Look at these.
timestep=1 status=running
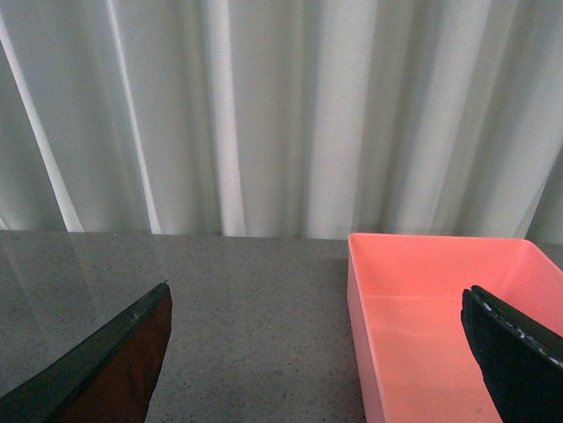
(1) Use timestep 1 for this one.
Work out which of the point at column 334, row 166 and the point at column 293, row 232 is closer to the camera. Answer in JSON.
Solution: {"estimate": "point at column 334, row 166"}
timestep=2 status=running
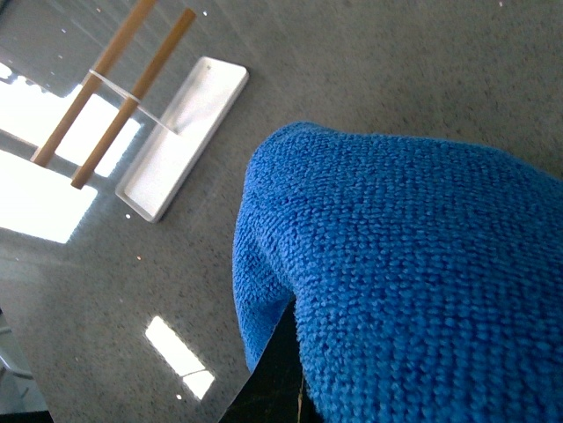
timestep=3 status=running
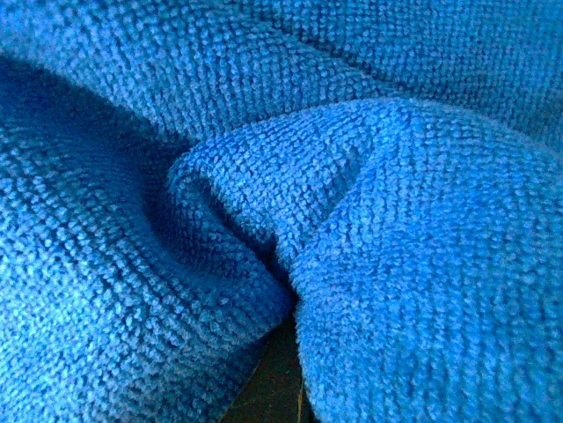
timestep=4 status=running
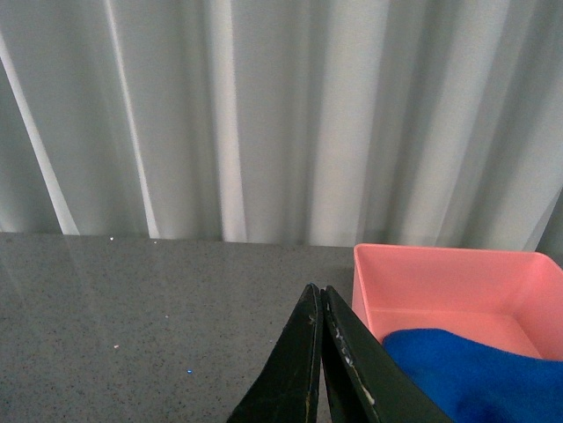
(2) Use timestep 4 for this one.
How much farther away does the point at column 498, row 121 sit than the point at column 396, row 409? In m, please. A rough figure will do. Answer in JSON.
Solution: {"estimate_m": 0.47}
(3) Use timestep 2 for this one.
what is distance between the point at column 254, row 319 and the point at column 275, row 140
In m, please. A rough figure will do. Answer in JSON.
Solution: {"estimate_m": 0.05}
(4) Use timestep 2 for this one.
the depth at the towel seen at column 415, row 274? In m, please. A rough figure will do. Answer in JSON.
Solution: {"estimate_m": 0.06}
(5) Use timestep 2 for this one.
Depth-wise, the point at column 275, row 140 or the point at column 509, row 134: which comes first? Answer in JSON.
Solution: {"estimate": "point at column 275, row 140"}
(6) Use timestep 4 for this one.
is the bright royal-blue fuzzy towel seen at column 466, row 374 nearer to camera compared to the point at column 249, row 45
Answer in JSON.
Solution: {"estimate": true}
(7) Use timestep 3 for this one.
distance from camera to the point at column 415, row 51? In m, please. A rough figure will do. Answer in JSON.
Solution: {"estimate_m": 0.07}
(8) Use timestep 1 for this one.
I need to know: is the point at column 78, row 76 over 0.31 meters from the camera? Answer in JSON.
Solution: {"estimate": true}
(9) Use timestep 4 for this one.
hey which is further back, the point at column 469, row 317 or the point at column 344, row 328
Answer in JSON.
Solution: {"estimate": "point at column 469, row 317"}
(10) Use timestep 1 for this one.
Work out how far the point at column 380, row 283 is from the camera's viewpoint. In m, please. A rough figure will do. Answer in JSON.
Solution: {"estimate_m": 0.51}
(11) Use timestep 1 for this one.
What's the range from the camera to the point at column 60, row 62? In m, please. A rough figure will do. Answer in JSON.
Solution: {"estimate_m": 0.52}
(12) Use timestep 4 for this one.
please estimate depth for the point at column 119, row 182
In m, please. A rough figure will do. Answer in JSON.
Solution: {"estimate_m": 0.63}
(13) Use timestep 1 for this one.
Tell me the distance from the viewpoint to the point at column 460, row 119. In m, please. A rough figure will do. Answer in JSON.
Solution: {"estimate_m": 0.53}
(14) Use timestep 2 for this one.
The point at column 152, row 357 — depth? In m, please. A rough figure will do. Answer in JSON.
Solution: {"estimate_m": 0.38}
